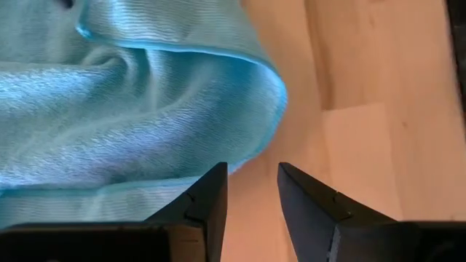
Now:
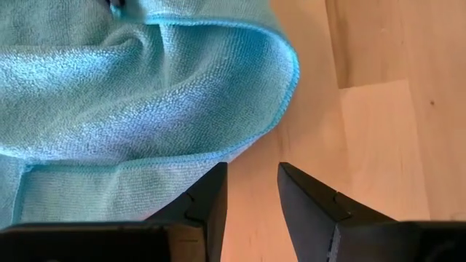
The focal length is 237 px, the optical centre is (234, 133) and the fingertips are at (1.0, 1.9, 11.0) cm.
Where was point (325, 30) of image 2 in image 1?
[308, 54]
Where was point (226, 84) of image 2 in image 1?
[215, 106]
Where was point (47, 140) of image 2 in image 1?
[20, 165]
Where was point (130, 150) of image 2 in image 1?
[114, 173]
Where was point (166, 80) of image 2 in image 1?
[153, 103]
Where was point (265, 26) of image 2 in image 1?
[252, 56]
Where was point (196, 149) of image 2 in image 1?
[184, 171]
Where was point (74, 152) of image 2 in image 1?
[51, 176]
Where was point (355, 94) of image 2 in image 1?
[337, 117]
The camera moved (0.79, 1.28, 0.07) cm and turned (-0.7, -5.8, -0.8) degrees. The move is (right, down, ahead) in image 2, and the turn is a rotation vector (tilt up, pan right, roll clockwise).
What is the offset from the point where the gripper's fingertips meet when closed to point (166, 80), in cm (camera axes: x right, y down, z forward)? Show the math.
In image 1: (153, 103)
Lens distortion: small
Corrected for the turn = (153, 103) rotated by (0.7, 5.8, 0.8) degrees = (179, 100)
Shift in y = 100 - 80 = 20 px
Pixels from centre = 100 - 133 = -33 px
Depth = (focal length * move down - pixels from centre * move ahead) / shift = (237 * 1.28 - (-33) * 0.07) / 20 = (303.36 - (-2.31)) / 20 = 305.67 / 20 = 15.3 cm
Right of the camera = (x - centre x) * depth / focal length = (166 - 234) * 15.3 / 237 = -4.4 cm
Down from the camera = (y - centre y) * depth / focal length = (80 - 133) * 15.3 / 237 = -3.4 cm
Offset = (right, down, depth) - fingertips = (-4.4, -3.4, 15.3) - (1.0, 1.9, 11.0) = (-5.4, -5.3, 4.3) cm
Between the fingers? no
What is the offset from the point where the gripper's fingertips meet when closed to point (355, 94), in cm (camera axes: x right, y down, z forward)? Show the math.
In image 1: (337, 117)
Lens distortion: small
Corrected for the turn = (337, 117) rotated by (0.7, 5.8, 0.8) degrees = (367, 115)
Shift in y = 115 - 94 = 21 px
Pixels from centre = 115 - 133 = -18 px
Depth = (focal length * move down - pixels from centre * move ahead) / shift = (237 * 1.28 - (-18) * 0.07) / 21 = (303.36 - (-1.26)) / 21 = 304.62 / 21 = 14.5 cm
Right of the camera = (x - centre x) * depth / focal length = (355 - 234) * 14.5 / 237 = 7.4 cm
Down from the camera = (y - centre y) * depth / focal length = (94 - 133) * 14.5 / 237 = -2.4 cm
Offset = (right, down, depth) - fingertips = (7.4, -2.4, 14.5) - (1.0, 1.9, 11.0) = (6.4, -4.3, 3.5) cm
Between the fingers? no
